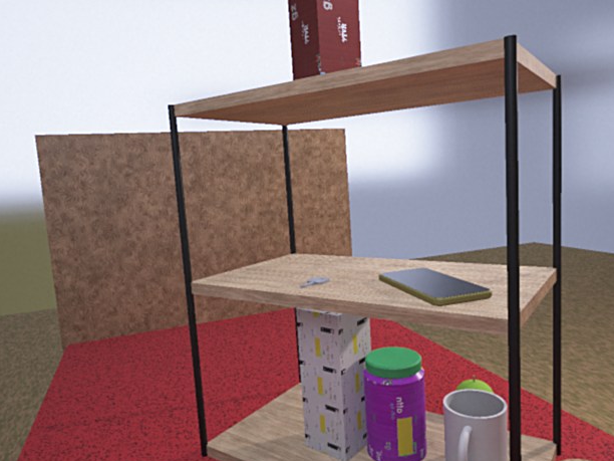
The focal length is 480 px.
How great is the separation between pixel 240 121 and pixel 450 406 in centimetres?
48.8

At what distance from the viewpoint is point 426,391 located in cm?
81.6

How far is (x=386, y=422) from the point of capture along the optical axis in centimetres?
57.6

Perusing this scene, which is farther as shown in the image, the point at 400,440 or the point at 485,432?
the point at 400,440

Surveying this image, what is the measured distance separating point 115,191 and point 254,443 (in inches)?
30.97

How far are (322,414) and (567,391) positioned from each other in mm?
2037

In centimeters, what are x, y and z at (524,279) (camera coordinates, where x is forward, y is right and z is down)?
(53.8, 24.9, 5.7)

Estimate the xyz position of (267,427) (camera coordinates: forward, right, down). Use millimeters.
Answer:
(710, -59, 292)

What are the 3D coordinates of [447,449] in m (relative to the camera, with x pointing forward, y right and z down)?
(0.571, 0.171, 0.265)

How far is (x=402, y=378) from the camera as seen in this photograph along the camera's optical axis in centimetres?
57.1

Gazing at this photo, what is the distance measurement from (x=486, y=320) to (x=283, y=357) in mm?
670

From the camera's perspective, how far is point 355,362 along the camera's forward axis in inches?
24.22

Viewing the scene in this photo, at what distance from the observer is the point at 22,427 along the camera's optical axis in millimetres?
2261

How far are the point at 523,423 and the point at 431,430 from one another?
0.477 feet

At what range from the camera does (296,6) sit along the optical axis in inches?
24.75

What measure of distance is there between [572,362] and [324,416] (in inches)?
93.92

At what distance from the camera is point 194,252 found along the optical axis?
1.29 metres

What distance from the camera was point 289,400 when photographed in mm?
791

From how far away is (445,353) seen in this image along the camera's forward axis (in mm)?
978
